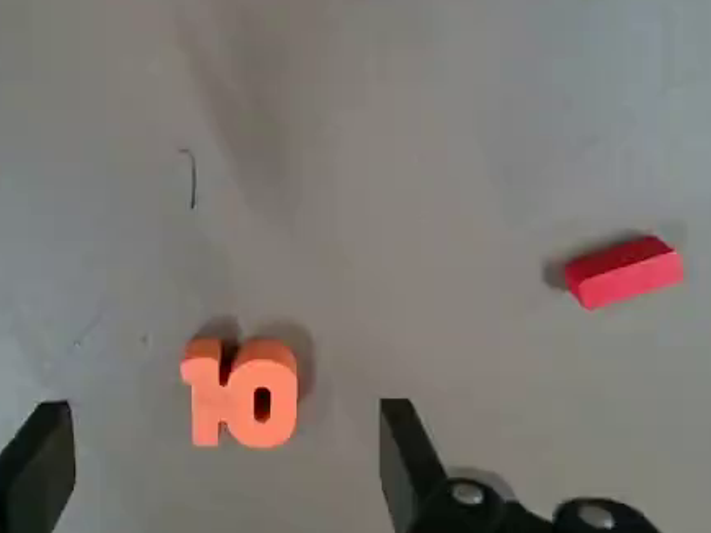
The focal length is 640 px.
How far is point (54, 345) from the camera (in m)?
0.224
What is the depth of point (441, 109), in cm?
19.3
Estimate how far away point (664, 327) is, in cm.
21.7
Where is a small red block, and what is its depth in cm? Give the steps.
Pixel: (621, 271)
Opposite edges: (616, 246), (631, 297)
Apparent span = sqrt((631 - 616)^2 + (297 - 246)^2) = 53 px
Actual span ≈ 1.6 cm
Depth = focal length * actual span / apparent span = 640 * 1.6 / 53 = 19.3 cm
